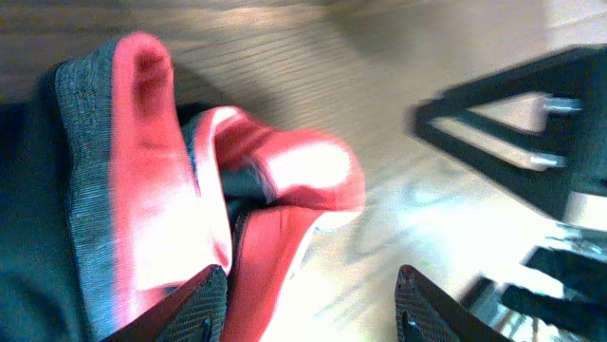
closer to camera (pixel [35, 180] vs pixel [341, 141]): pixel [35, 180]
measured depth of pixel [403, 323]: 3.3 in
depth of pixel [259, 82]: 9.3 in
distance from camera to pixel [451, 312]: 2.6 in
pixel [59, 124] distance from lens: 6.3 in
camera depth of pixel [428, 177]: 14.6 in
